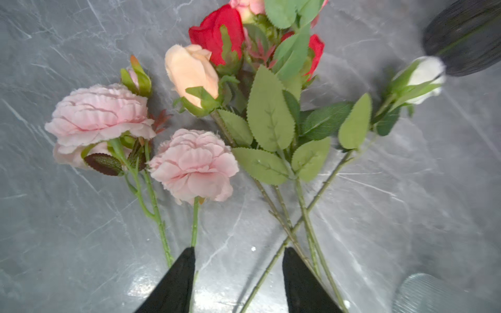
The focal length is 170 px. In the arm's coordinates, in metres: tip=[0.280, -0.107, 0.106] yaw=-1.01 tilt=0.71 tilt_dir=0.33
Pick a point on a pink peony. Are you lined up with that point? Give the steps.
Pink peony: pixel (194, 165)
Spot straight below the gripper: (221, 231)
Offset right in the image: about -0.028 m
Offset up in the image: about 0.055 m
Image right, in the arm's axes = (cos(yaw), sin(yaw)) = (cos(-1.01), sin(-1.01)) = (0.532, -0.847)
Image up, in the arm's axes = (-sin(yaw), cos(yaw)) = (0.847, 0.532)
Move = offset right * image right + offset up * image up = -0.028 * (0.532, -0.847) + 0.055 * (0.847, 0.532) = (0.032, 0.053) m
Target = tip + move = (0.280, -0.107) + (0.032, 0.053) = (0.312, -0.054) m
Length of the move = sqrt(0.032^2 + 0.053^2) = 0.062 m
Lined up (within 0.02 m)? 0.062 >= 0.02, so no
